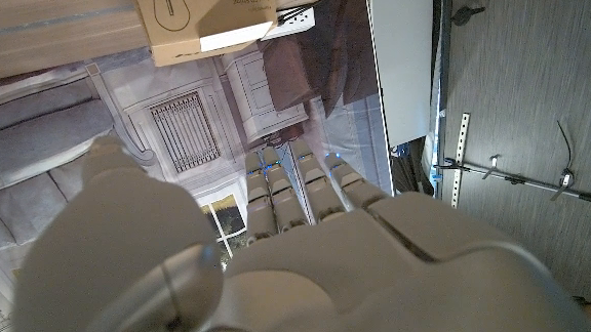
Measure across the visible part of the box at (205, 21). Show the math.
Real size ≈ 14.8 cm
Endpoints: (142, 21), (275, 21)
Size in the image = 275 − 142 = 133 px
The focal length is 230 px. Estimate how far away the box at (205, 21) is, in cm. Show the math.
Distance from the camera = focal length × real size / size in the image = 230 × 14.8 / 133 = 25.6 cm
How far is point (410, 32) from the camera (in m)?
1.458
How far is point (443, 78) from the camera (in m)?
1.499
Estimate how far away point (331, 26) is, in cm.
67.9
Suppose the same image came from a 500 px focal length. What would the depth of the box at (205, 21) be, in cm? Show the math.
Distance from the camera = focal length × real size / size in the image = 500 × 14.8 / 133 = 55.6 cm
